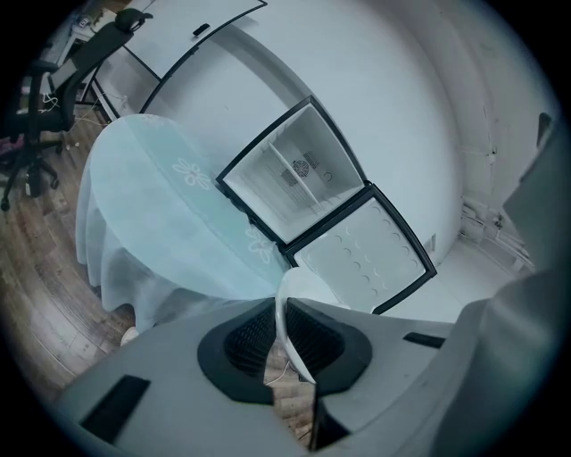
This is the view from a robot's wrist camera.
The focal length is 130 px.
<question>please estimate depth for the spot at pixel (x=250, y=132)
Measure in millimeters. Number only.</question>
<answer>807</answer>
<question>Estimate the camera's range to the spot at pixel (x=206, y=139). Measure in millimeters. Number only.</question>
<answer>784</answer>
<question>How far off is the spot at pixel (x=386, y=192) from whoever took this picture? Measure in millimeters. Number only.</question>
<answer>966</answer>
<question>Between the spot at pixel (x=215, y=245) and the spot at pixel (x=234, y=118), how much farther out is the latter? Measure in millimeters. Number only.</question>
<answer>456</answer>
<question>Is the spot at pixel (x=274, y=124) more remote from the camera than the spot at pixel (x=280, y=165)?</question>
<answer>No</answer>
